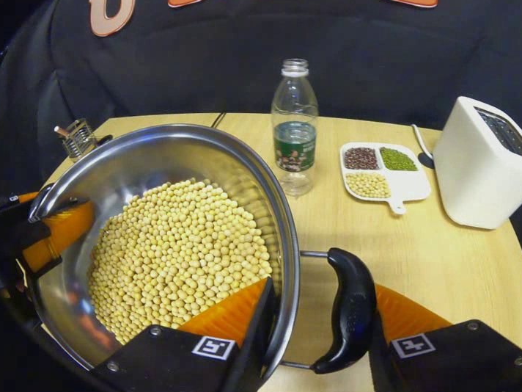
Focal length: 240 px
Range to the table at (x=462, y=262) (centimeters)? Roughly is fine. about 21 cm
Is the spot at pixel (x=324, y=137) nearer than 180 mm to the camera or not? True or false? false
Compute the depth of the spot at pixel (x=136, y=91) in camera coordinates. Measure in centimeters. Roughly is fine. about 66 cm
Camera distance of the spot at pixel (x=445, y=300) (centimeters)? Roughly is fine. about 18 cm
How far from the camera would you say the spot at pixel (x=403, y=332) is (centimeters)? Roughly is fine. about 7 cm
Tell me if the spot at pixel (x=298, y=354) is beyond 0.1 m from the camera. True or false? true
